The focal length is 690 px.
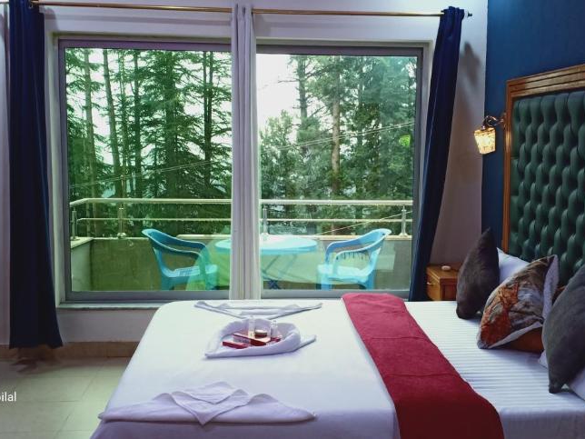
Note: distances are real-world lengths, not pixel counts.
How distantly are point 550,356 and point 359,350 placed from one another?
2.57ft

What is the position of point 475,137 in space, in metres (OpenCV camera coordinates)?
(1.13, -0.51, 4.20)

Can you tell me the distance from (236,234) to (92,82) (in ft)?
4.57

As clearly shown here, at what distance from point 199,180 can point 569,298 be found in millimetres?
2758

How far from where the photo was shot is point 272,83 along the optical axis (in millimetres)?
4592

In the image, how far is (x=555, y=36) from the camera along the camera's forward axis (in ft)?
11.2

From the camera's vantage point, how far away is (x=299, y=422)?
7.17 ft

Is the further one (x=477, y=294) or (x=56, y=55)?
(x=56, y=55)

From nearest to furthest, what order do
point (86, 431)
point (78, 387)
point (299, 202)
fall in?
point (86, 431)
point (78, 387)
point (299, 202)

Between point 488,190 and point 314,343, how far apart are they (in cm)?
201

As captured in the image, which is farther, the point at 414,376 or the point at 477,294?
the point at 477,294

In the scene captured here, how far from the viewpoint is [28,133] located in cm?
422

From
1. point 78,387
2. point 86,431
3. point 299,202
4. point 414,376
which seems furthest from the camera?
point 299,202

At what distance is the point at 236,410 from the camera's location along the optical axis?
7.32 feet

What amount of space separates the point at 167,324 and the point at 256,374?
86 centimetres

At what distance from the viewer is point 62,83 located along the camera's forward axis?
453cm

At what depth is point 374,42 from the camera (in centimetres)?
454

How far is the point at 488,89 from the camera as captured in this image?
4.43m

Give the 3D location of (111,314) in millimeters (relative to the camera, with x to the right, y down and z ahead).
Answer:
(-1188, 621, 4559)

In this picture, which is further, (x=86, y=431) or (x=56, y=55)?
(x=56, y=55)

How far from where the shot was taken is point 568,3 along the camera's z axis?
3274 mm

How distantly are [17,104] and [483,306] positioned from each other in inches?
117

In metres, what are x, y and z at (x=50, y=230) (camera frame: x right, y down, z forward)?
(-1.54, 0.07, 4.43)
